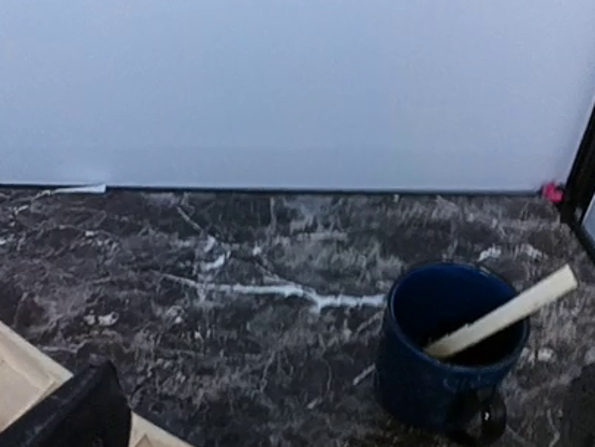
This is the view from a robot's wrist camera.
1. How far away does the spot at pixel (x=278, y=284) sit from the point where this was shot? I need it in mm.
384 mm
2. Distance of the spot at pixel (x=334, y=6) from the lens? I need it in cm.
43.3 cm
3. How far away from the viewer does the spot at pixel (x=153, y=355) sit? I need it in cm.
33.0 cm
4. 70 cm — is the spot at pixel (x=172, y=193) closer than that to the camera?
yes
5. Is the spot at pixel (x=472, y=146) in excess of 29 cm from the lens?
yes
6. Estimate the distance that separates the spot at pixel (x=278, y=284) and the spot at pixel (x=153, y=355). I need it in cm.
10.9 cm
